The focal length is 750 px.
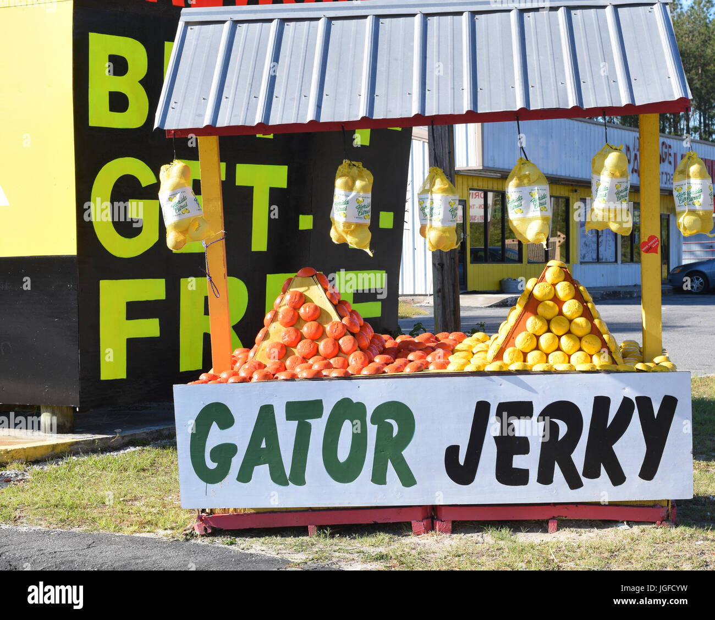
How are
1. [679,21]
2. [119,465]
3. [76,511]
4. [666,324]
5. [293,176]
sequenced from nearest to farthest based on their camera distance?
[76,511] → [119,465] → [293,176] → [666,324] → [679,21]

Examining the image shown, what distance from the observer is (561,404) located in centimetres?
443

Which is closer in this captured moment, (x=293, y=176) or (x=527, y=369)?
(x=527, y=369)

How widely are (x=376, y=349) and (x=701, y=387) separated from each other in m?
5.08

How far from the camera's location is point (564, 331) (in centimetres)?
488

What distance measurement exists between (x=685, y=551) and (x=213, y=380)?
10.0ft

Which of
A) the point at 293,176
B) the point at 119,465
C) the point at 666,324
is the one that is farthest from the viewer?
the point at 666,324

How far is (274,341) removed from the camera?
17.9 feet

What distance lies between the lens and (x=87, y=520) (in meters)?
5.02

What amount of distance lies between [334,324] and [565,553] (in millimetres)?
2230

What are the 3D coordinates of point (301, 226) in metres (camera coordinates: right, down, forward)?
(-0.66, -0.98, 8.85)

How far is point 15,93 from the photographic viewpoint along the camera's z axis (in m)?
6.70

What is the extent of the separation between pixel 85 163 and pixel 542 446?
4.74 meters

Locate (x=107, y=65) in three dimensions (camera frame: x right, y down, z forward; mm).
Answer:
(-2299, -2251, 6879)

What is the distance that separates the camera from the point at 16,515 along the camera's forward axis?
5129 mm

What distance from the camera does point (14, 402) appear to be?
23.1 feet

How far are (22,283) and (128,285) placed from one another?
942 millimetres

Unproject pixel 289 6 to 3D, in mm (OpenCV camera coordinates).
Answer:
(-472, -2089, 5156)

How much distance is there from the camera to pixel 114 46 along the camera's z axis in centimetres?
692

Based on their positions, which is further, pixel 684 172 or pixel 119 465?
pixel 119 465

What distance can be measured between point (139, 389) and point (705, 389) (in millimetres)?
6297

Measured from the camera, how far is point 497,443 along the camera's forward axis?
14.7 ft

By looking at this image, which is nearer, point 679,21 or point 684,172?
point 684,172
